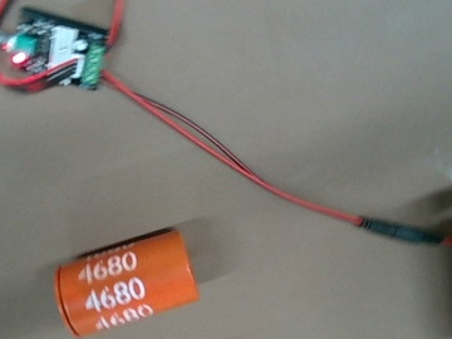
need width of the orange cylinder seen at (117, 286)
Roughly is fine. I'd say 5 cm.
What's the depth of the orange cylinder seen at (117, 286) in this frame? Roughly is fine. Around 28 cm.
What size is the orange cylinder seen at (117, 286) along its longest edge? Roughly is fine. It measures roughly 8 cm.
